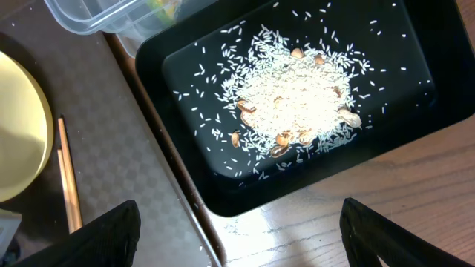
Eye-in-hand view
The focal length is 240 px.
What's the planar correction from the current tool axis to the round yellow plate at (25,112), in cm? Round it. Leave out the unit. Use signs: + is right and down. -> -24, 2
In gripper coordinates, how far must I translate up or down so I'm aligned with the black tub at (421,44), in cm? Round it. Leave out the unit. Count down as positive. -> -5
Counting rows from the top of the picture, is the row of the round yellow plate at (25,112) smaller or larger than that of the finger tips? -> smaller
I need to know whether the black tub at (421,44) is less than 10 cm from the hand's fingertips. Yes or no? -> no
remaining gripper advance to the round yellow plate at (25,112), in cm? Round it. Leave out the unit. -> 19
